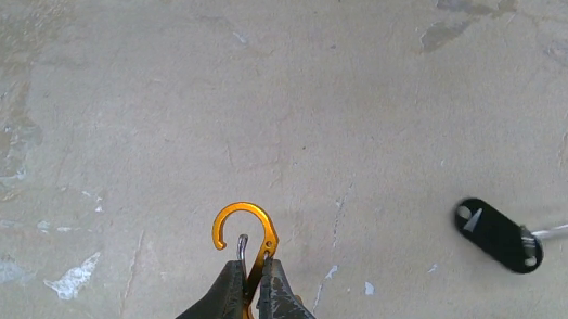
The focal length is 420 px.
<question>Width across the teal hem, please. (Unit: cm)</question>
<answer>This image doesn't seem to have a teal hem in it.</answer>
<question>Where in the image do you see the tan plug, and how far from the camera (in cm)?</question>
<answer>No tan plug in view, so I can't say.</answer>
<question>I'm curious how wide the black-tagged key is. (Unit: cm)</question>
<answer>Approx. 2.2 cm</answer>
